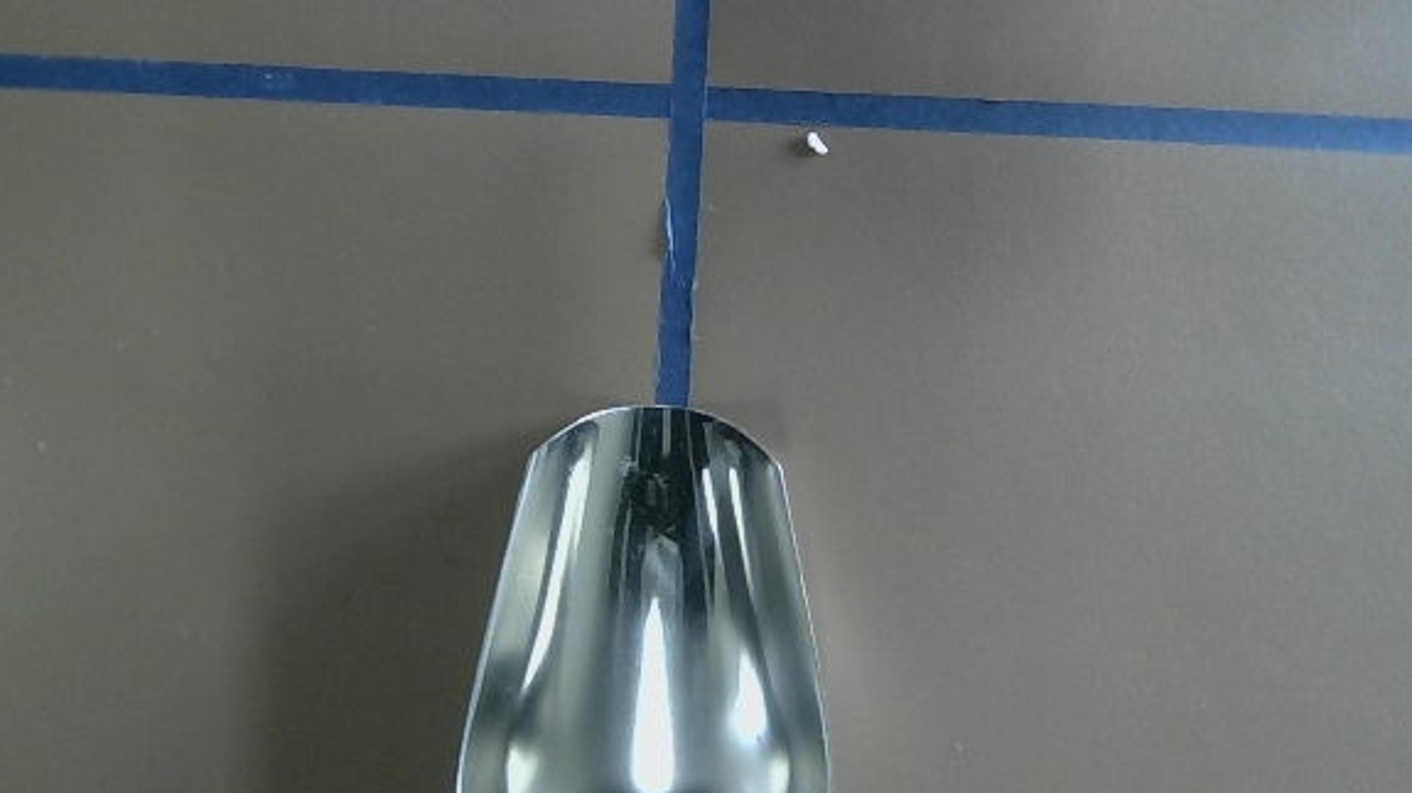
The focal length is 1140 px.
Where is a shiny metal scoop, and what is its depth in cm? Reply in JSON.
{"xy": [647, 757], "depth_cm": 30.1}
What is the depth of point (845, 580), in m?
0.331
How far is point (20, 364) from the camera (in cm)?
33.1
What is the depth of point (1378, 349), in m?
0.329
